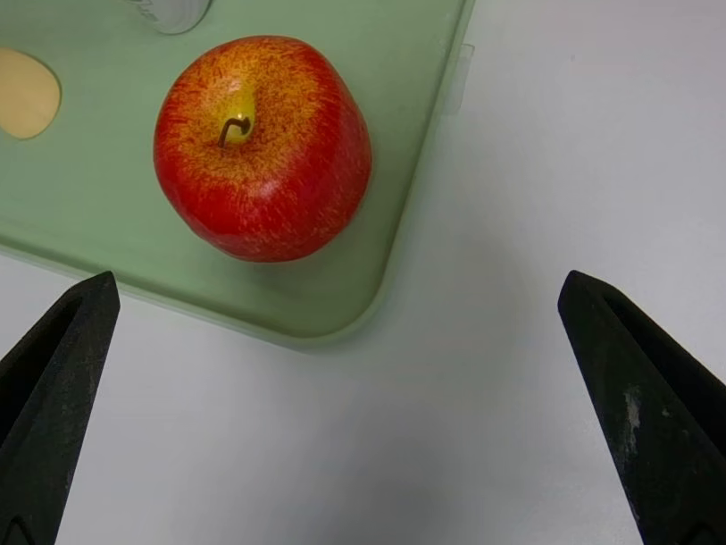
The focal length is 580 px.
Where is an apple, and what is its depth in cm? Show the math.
Location: (262, 146)
Endpoints: (199, 56), (325, 245)
Apparent span = √((325 - 199)² + (245 - 56)²) = 227 px
Real span ≈ 8.0 cm
Distance from the camera = focal length × real span / apparent span = 580 × 8.0 / 227 = 20.4 cm
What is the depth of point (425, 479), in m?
0.226
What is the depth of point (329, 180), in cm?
19.3
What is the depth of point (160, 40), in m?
0.293
